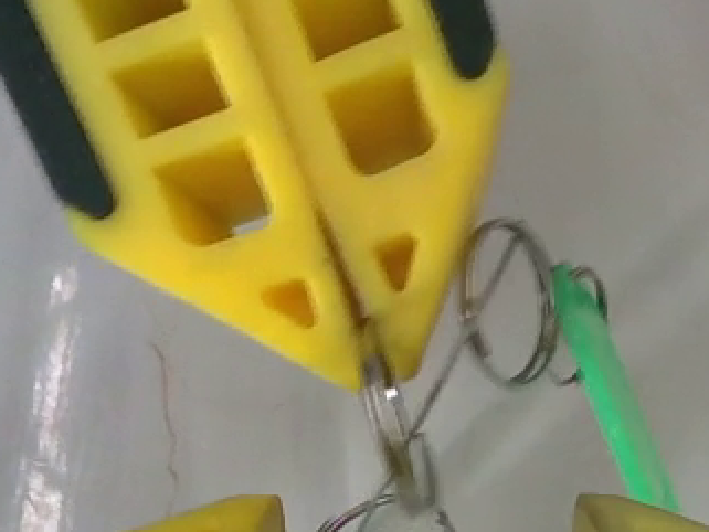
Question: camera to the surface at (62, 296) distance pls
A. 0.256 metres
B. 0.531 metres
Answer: A

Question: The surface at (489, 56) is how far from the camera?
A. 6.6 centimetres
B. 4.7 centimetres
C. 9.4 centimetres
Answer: C

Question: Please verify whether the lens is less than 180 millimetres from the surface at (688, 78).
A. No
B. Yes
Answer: A

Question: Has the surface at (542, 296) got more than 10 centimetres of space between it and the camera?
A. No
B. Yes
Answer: B

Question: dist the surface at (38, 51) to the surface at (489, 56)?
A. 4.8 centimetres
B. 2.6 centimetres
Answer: A

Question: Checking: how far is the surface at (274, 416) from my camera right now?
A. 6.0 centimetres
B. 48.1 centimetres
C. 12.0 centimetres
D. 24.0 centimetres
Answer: D

